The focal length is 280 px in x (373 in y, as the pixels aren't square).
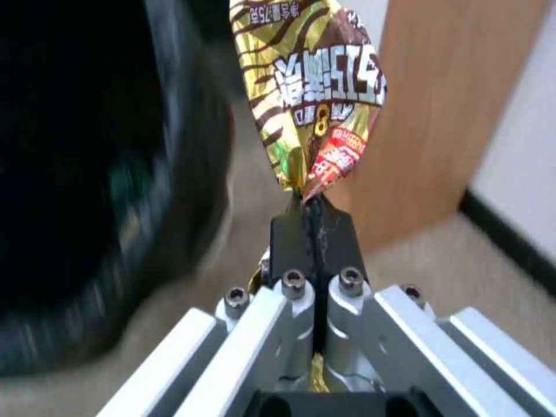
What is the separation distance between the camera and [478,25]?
1.362ft

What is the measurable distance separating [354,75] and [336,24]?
1.8 centimetres

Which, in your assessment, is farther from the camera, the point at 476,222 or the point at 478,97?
the point at 476,222

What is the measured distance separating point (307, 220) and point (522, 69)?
598 millimetres

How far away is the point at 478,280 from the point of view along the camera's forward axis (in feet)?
1.80

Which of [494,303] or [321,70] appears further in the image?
[494,303]

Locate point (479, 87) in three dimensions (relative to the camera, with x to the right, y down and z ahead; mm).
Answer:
(343, -159, 482)

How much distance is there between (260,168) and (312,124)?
0.61 meters

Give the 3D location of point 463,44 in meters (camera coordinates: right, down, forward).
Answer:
(0.276, -0.187, 0.422)

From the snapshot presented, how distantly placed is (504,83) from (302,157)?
56.9cm

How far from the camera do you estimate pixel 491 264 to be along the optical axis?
573 mm

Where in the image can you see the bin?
(98,174)

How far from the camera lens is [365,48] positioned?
0.394 ft

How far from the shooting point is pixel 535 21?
46.2cm

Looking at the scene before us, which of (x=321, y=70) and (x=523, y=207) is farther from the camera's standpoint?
(x=523, y=207)

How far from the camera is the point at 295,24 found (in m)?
0.12

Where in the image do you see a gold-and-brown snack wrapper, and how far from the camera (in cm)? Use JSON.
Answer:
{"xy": [310, 92], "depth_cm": 12.6}

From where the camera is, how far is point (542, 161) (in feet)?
1.65

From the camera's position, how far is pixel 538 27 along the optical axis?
470 millimetres
